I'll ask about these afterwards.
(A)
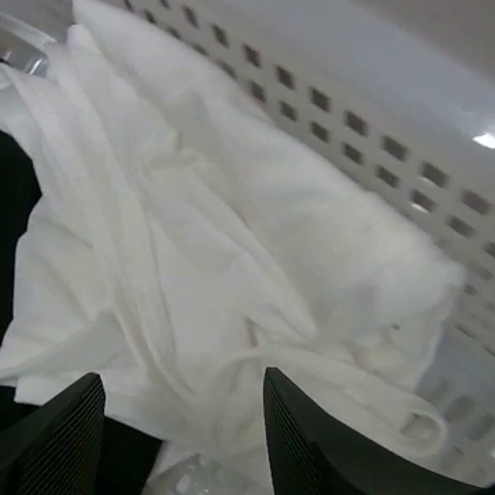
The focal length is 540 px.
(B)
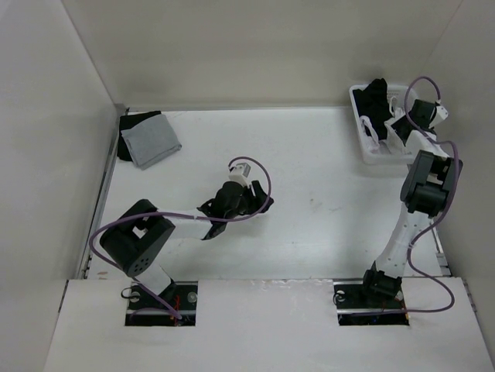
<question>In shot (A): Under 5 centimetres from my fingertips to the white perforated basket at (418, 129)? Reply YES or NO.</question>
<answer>NO.</answer>
